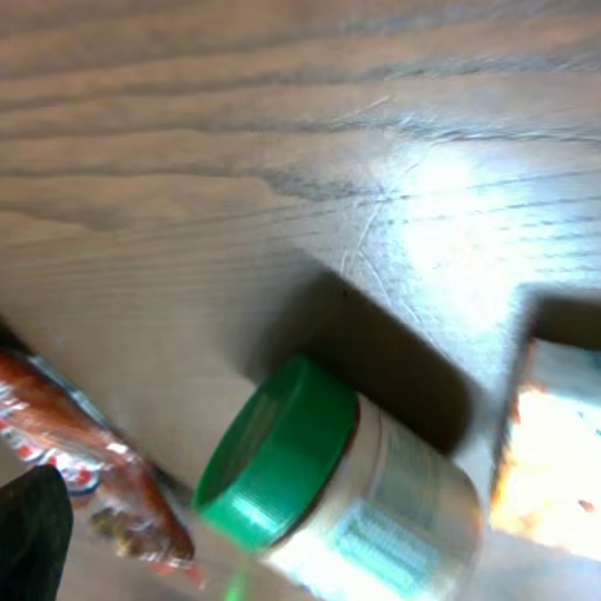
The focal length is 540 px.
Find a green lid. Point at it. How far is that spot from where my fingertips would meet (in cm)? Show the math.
Where the fingertips would meet: pixel (324, 497), depth: about 9.5 cm
Green lid: pixel (269, 469), depth: about 16.1 cm
Forward = object depth - fingertip depth = 16.1 - 9.5 = 6.6 cm
Right of the fingertips: about -1.7 cm
Down from the fingertips: about 1.6 cm
Distance = sqrt(forward^2 + right^2 + down^2) = sqrt(6.6^2 + (-1.7)^2 + 1.6^2) = 7.0 cm
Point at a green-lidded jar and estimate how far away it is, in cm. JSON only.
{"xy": [328, 491], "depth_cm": 16.3}
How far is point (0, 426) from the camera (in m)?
0.269
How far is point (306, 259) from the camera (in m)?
0.185
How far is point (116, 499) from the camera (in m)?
0.284
